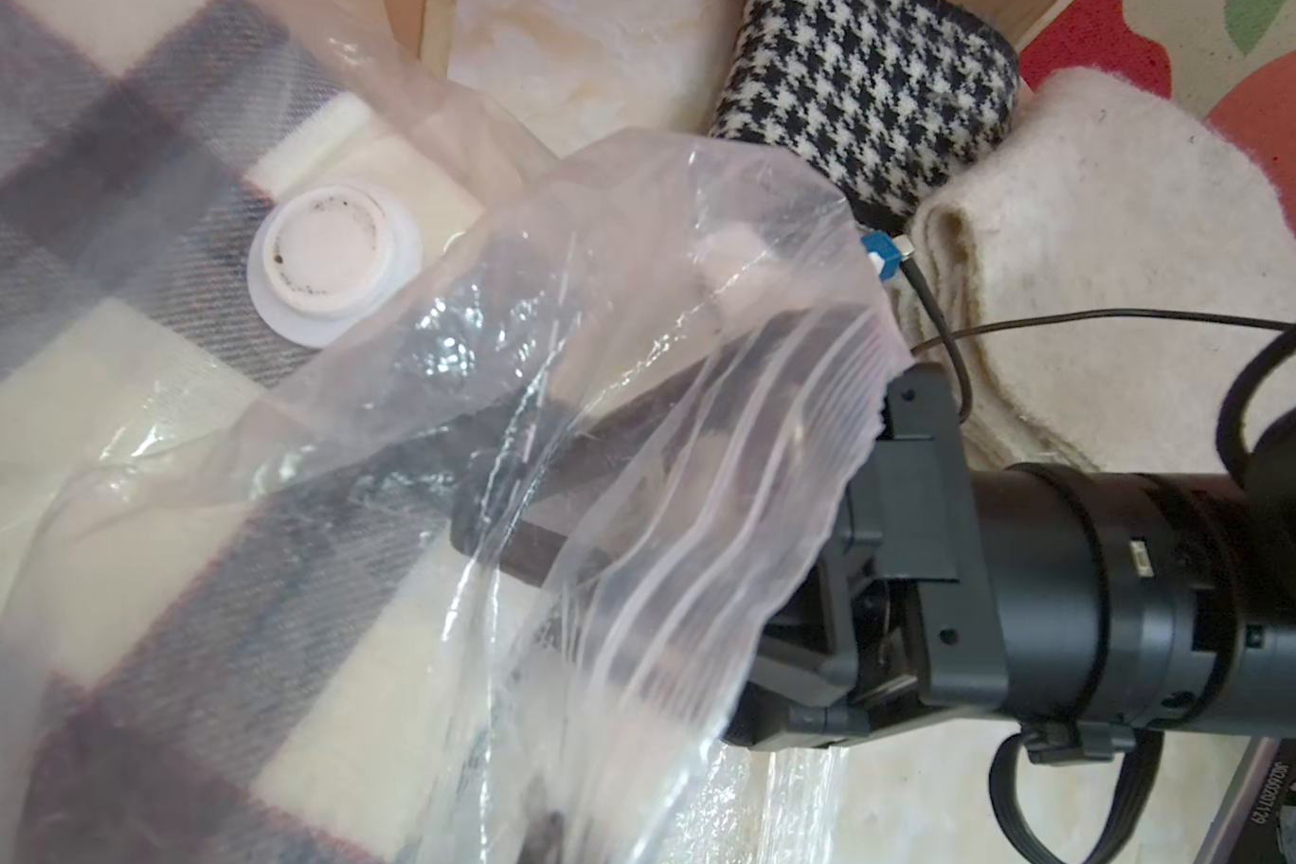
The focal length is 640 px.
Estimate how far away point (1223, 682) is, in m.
0.126
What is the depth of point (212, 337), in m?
0.183
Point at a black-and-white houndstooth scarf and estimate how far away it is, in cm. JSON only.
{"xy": [875, 78], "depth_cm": 34.8}
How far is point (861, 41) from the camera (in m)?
0.348
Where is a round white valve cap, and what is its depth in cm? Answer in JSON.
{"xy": [339, 251], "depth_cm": 19.0}
